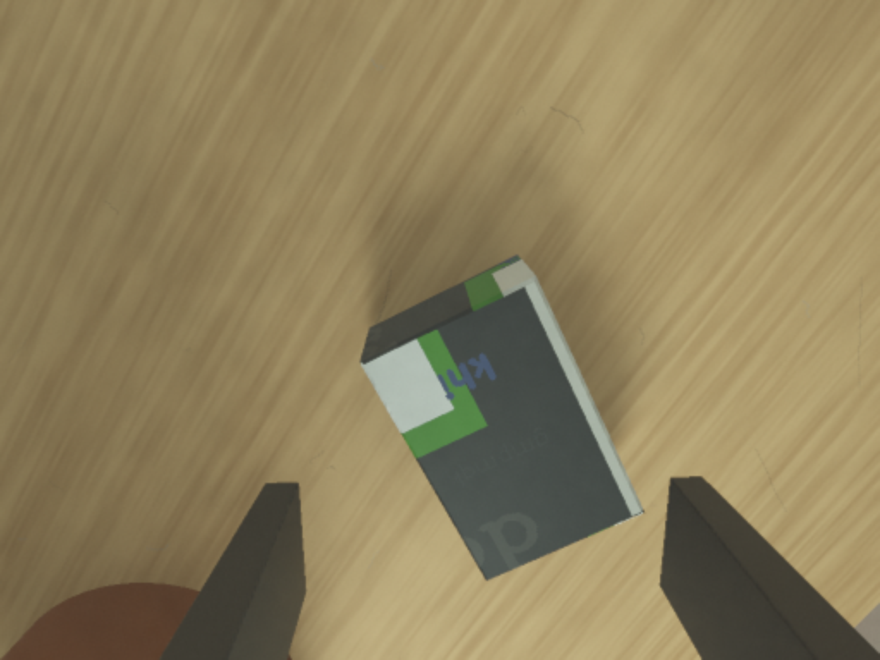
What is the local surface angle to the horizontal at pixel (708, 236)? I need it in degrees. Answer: 0°.
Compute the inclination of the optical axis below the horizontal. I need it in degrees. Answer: 73°.
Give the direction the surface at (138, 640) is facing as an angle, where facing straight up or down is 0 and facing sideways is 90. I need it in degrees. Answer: 87°.
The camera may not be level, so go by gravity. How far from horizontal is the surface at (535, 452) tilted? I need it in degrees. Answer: 0°.
